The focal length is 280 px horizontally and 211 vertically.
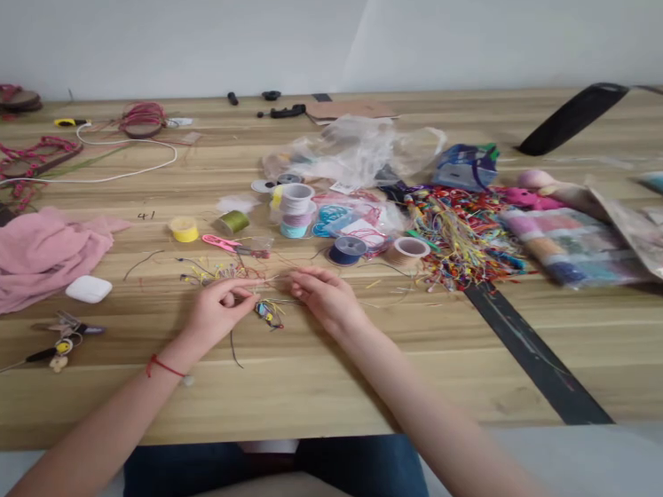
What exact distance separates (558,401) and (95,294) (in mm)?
585

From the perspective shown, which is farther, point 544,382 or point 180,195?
point 180,195

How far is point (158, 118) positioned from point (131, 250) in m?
0.574

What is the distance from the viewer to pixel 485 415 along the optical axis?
38.9 cm

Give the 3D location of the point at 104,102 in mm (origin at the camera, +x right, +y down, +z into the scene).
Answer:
(-725, -649, 713)

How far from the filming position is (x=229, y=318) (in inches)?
12.66

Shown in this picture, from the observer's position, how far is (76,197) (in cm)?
42.9

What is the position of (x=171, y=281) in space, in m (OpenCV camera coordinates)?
(-0.237, 0.070, 0.373)

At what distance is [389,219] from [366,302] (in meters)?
0.224

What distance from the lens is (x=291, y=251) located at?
0.472 m

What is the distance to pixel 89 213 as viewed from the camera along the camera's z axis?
0.405 meters

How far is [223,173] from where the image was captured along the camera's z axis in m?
0.585

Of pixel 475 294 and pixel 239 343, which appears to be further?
pixel 475 294

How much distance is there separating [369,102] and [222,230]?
852 millimetres

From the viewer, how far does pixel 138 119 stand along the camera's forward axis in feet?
2.048

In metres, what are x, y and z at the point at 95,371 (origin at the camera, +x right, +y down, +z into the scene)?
(-0.274, 0.201, 0.263)

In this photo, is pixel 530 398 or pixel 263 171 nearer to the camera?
pixel 530 398

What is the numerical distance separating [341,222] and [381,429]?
37.0cm

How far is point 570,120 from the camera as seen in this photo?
81.9 cm

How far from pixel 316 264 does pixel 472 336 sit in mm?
230

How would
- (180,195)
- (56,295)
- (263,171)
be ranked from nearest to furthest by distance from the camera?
(56,295) < (180,195) < (263,171)

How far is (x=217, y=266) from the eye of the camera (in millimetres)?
411

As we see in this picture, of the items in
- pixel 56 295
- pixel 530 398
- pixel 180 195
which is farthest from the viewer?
pixel 180 195
